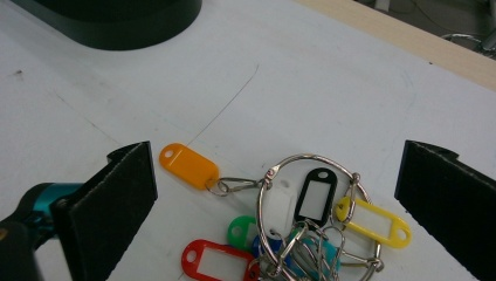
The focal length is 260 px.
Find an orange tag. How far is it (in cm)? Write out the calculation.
Location: (181, 160)
Opposite edges: (181, 178), (196, 154)
Apparent span = sqrt((196 - 181)^2 + (178 - 154)^2) = 28 px
True span: about 2.0 cm
Depth = focal length * true span / apparent span = 260 * 2.0 / 28 = 18.6 cm
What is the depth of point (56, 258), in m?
0.153
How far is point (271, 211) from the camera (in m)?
0.165
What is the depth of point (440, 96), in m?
0.229
